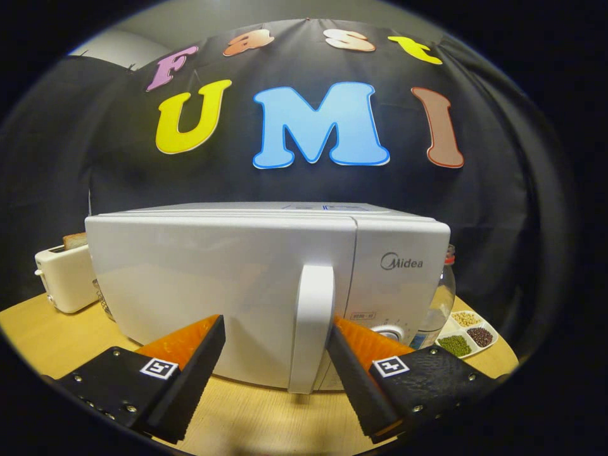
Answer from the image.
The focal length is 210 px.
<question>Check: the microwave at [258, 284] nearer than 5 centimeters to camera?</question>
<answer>no</answer>
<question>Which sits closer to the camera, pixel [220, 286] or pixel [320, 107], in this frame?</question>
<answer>Pixel [220, 286], I think.</answer>
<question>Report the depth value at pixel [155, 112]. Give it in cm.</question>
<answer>Close to 51.7 centimeters.</answer>
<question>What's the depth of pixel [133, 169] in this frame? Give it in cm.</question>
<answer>About 54.3 centimeters.</answer>
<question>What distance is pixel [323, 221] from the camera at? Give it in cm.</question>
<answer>Approximately 11.8 centimeters.</answer>
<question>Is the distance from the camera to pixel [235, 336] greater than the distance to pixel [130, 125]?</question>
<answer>no</answer>
